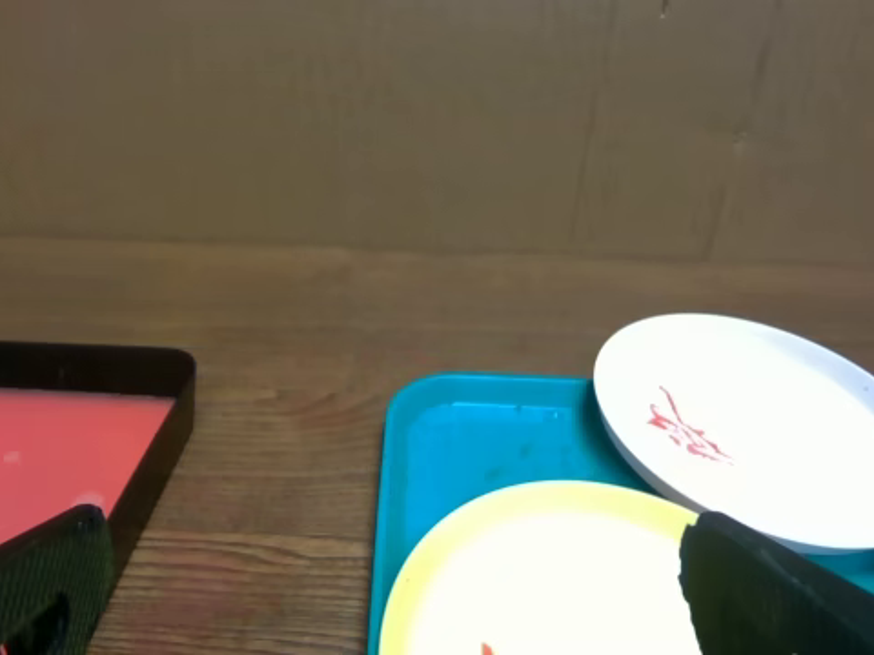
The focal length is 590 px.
[request] my fingertips and the tray seen at x=488, y=433, less than 12 cm apart?
A: Yes B: No
[reply] B
[request] how far do I still have to push forward to be even with the yellow-green plate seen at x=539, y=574
A: 38.2 cm B: 65.8 cm C: 22.2 cm D: 12.9 cm
[reply] D
[request] what's the side-to-side gap from the fingers to the yellow-green plate
A: 6.7 cm left B: 6.7 cm right
[reply] B
[request] wrist camera: gripper needs up or down to point at the yellow-green plate?
A: down B: up
[reply] A
